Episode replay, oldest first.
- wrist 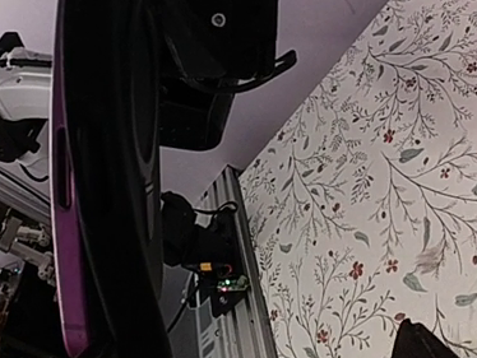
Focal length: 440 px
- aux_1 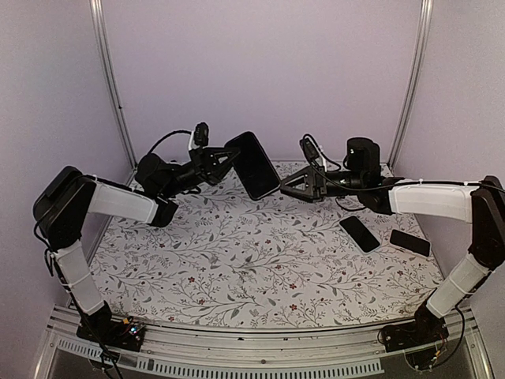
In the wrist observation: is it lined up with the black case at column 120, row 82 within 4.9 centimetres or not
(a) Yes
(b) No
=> (b)
